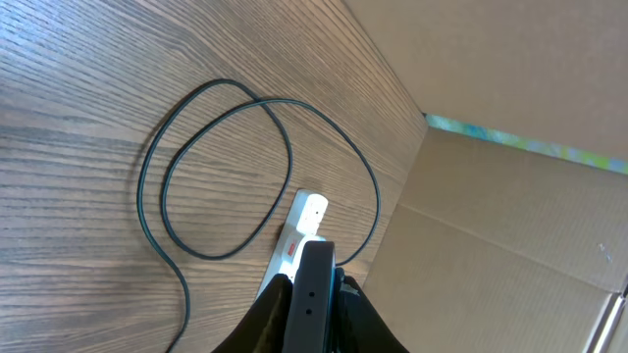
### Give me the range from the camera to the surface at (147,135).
11.2 in

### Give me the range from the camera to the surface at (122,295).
12.4 in

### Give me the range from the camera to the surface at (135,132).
10.8 in

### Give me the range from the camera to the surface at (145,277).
12.9 in

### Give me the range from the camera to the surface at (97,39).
9.2 in

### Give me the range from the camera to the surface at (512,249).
25.8 in

